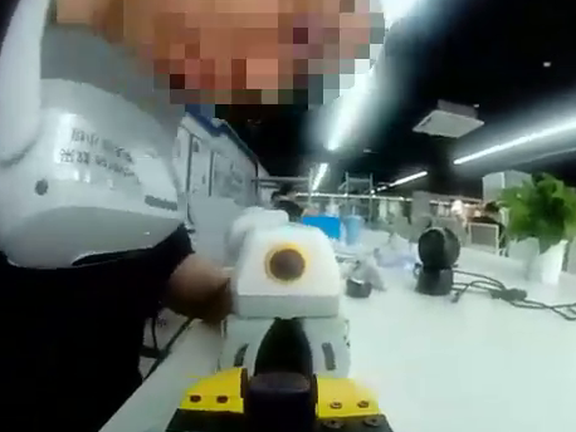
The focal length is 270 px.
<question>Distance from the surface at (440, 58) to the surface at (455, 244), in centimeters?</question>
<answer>Close to 278.0 cm.</answer>
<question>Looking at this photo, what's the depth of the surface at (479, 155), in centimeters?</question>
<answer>It's 369.3 cm away.</answer>
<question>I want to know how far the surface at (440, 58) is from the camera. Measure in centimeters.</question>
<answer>Maybe 215.9 cm.</answer>
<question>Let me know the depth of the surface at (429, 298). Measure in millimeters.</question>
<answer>I'd say 452 mm.</answer>
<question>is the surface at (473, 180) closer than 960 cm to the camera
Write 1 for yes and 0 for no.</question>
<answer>1</answer>
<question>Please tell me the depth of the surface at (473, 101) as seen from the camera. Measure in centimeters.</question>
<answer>Looks like 269.6 cm.</answer>
